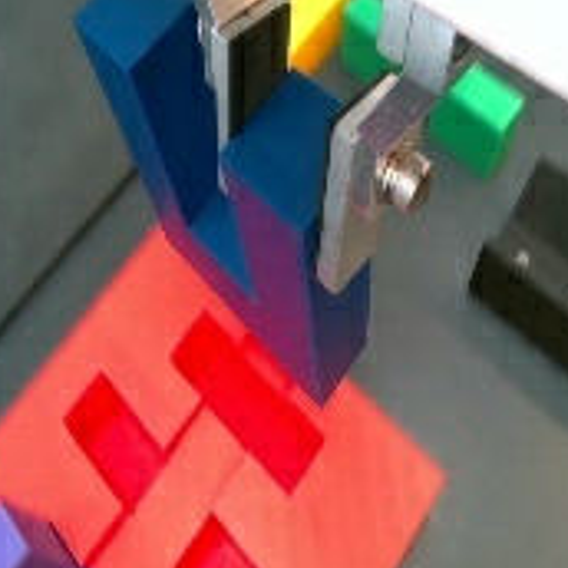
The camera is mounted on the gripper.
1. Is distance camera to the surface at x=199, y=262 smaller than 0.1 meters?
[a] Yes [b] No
[b]
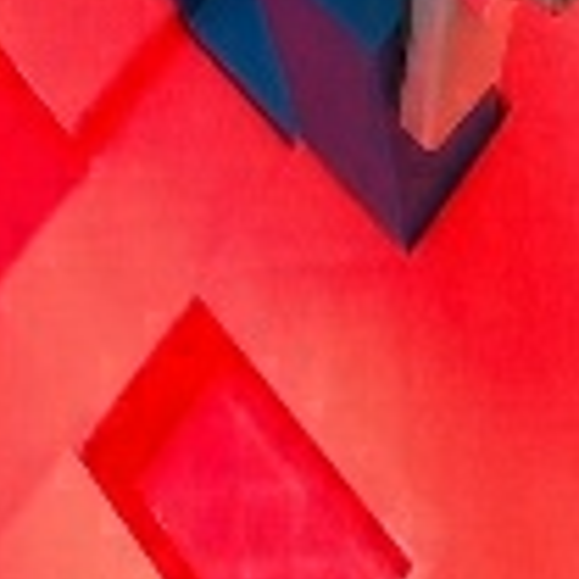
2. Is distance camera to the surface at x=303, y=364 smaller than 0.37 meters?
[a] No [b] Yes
[b]
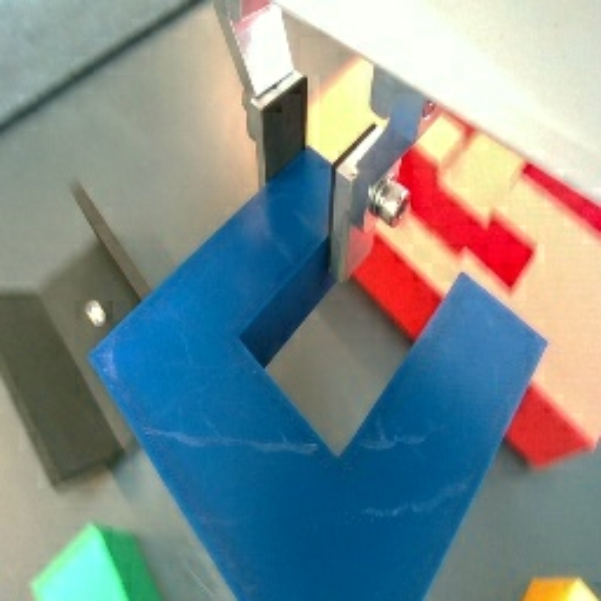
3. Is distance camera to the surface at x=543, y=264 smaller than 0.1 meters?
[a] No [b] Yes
[a]
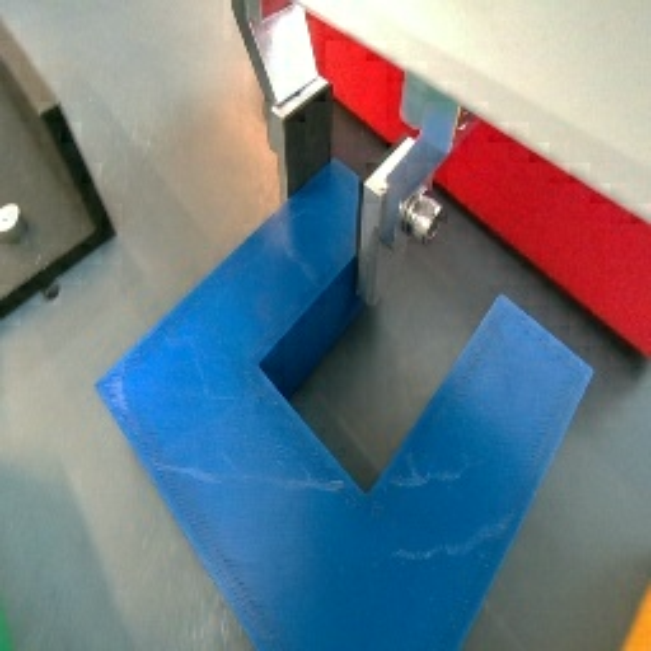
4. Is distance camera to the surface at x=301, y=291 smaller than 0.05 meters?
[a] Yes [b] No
[b]
